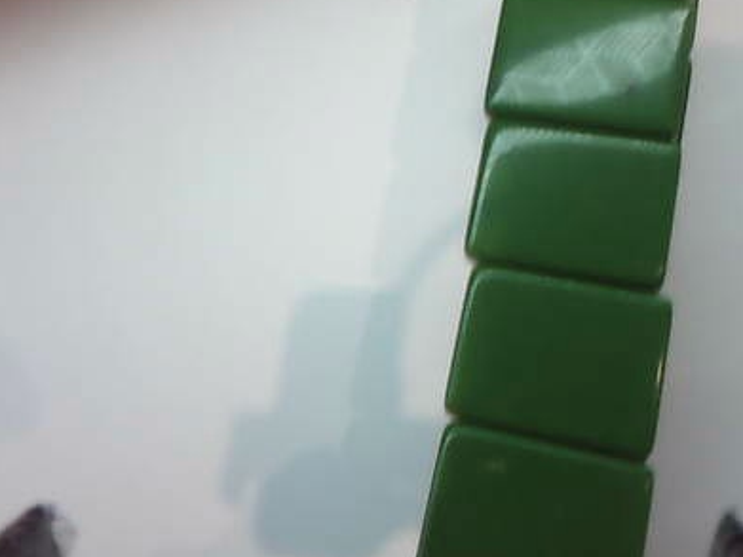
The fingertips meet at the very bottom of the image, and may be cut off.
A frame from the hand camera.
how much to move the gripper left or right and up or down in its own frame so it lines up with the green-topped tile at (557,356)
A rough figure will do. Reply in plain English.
The gripper should go 3 centimetres right and 4 centimetres down.
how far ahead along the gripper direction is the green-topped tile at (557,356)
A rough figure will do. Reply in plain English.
It's 8 centimetres.
